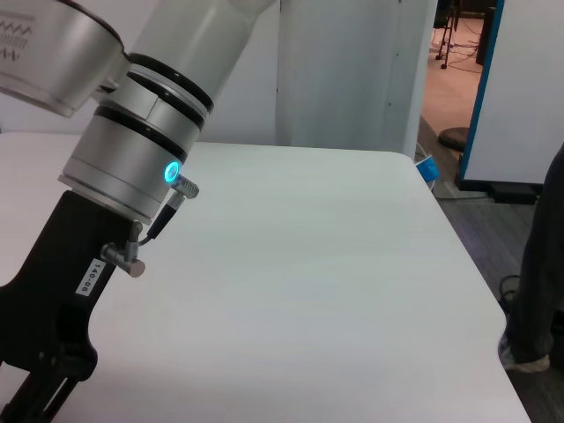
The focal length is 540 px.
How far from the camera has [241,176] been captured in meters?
0.65

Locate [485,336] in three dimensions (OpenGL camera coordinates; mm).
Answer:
(155, -90, -401)

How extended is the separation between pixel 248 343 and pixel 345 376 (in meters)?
0.07

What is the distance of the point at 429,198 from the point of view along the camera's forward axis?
61.7 cm

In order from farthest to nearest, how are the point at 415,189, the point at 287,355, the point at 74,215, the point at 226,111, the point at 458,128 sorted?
the point at 458,128, the point at 226,111, the point at 415,189, the point at 287,355, the point at 74,215

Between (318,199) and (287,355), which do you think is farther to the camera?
(318,199)

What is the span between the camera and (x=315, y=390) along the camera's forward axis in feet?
1.13

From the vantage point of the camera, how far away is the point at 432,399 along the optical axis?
0.34 meters

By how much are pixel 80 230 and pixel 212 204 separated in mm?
324

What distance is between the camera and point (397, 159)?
0.73 metres

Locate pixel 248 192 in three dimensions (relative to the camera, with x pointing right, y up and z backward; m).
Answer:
(-0.031, 0.026, -0.610)

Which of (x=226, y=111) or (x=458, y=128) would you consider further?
(x=458, y=128)

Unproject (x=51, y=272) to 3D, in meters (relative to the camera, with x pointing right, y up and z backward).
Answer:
(-0.105, -0.027, -0.254)

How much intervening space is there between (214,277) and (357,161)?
327 millimetres

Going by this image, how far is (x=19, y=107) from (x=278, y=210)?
41.3 centimetres

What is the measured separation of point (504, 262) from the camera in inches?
68.05

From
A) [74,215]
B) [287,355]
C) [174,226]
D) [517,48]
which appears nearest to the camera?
[74,215]

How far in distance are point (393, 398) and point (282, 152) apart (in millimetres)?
445

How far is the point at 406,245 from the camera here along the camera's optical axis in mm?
518

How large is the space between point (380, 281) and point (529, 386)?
3.588 feet

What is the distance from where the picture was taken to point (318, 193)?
616 millimetres

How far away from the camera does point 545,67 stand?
185.5 centimetres

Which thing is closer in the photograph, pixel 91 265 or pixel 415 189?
pixel 91 265
